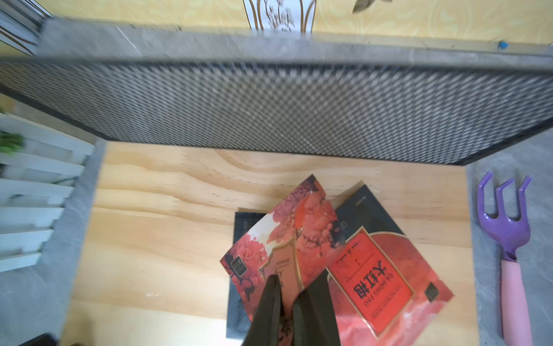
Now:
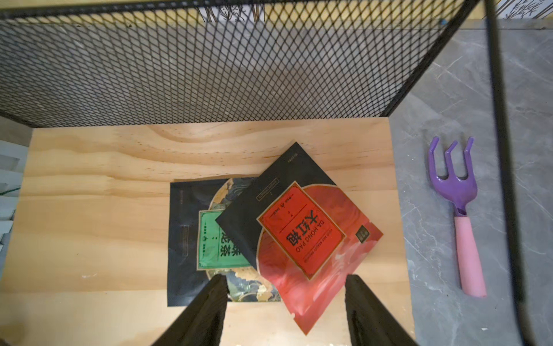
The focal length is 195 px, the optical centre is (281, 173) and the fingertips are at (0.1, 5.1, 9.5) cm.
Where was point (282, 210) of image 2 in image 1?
[349, 257]
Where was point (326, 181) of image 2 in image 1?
[395, 229]
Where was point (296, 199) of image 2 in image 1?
[364, 246]
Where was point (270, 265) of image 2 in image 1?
[336, 315]
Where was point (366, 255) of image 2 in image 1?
[435, 316]
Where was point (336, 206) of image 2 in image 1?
[404, 259]
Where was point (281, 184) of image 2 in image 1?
[348, 228]
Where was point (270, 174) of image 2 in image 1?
[337, 216]
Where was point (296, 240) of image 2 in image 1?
[364, 293]
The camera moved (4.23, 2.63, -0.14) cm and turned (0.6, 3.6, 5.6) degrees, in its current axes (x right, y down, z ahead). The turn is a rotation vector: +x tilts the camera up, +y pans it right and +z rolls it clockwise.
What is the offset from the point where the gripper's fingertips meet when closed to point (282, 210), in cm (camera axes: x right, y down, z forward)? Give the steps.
Same point in image 1: (349, 257)
Lens distortion: small
With the camera's turn undone = (349, 257) rotated by (-0.6, -3.6, -5.6) degrees = (344, 251)
Disparity in x = 344 − 282 = 62 px
Pixels from centre = 344 − 281 = 63 px
Depth = (focal length × move right − pixels from centre × move ahead) / disparity = (195 × 4.23 − 63 × (-0.14)) / 62 = (824.85 − (-8.82)) / 62 = 833.67 / 62 = 13.4 cm
Right of the camera ≈ 0.1 cm
Down from the camera ≈ 2.4 cm
Offset = (right, down, depth) − fingertips = (0.1, 2.4, 13.4) − (0.1, 5.1, 9.5) = (0.0, -2.7, 3.9) cm
Is that point where the fingertips would close? no
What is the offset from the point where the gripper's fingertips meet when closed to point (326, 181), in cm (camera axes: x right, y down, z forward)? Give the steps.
Same point in image 1: (395, 229)
Lens distortion: small
With the camera's turn undone = (395, 229) rotated by (-0.6, -3.6, -5.6) degrees = (384, 219)
Disparity in x = 384 − 326 = 58 px
Pixels from centre = 384 − 281 = 103 px
Depth = (focal length × move right − pixels from centre × move ahead) / disparity = (195 × 4.23 − 103 × (-0.14)) / 58 = (824.85 − (-14.42)) / 58 = 839.27 / 58 = 14.5 cm
Right of the camera = (x − centre x) × depth / focal length = (326 − 281) × 14.5 / 195 = 3.3 cm
Down from the camera = (y − centre y) × depth / focal length = (181 − 173) × 14.5 / 195 = 0.6 cm
Offset = (right, down, depth) − fingertips = (3.3, 0.6, 14.5) − (0.1, 5.1, 9.5) = (3.2, -4.5, 5.0) cm
Is that point where the fingertips would close? no
